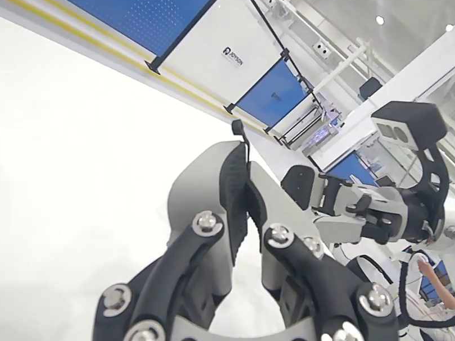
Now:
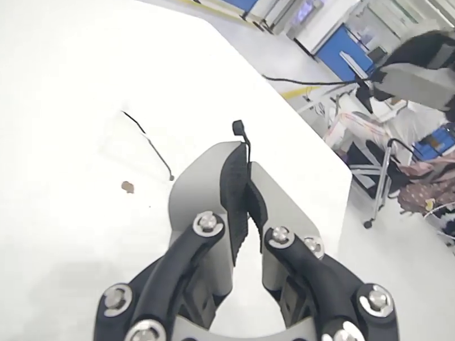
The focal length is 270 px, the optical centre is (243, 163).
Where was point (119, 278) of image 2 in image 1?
hidden
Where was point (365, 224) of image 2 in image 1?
out of view
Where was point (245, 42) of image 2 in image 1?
[264, 150]
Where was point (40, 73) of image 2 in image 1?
[125, 144]
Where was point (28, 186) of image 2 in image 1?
[104, 221]
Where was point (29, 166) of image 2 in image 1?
[107, 207]
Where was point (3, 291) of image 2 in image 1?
[74, 293]
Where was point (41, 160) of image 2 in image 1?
[116, 206]
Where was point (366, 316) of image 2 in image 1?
on the gripper
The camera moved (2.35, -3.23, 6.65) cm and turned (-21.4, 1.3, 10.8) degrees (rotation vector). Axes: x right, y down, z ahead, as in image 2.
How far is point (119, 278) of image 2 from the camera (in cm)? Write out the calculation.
Match in image 1: hidden, so can't triangulate
Estimated depth ≈ 19.3 cm
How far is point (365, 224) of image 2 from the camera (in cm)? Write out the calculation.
Match in image 1: out of view, so can't triangulate
Estimated depth ≈ 210.5 cm
